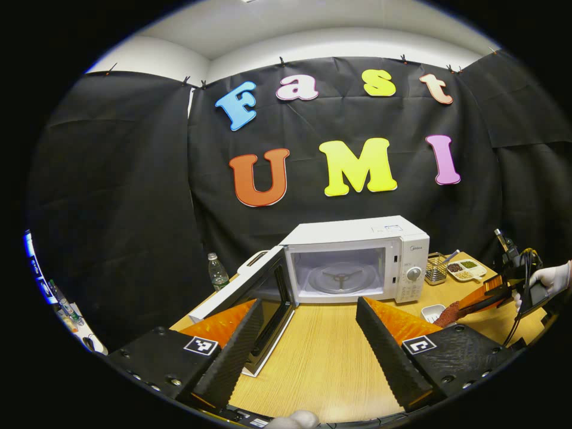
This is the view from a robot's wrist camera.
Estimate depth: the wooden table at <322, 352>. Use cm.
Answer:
31.6 cm.
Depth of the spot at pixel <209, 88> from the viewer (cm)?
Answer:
84.4 cm.
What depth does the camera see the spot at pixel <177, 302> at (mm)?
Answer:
766 mm.
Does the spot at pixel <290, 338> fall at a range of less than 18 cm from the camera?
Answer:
No.
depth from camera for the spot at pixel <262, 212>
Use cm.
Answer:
87.5 cm.
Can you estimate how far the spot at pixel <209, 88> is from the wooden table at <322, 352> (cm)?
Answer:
142.9 cm.
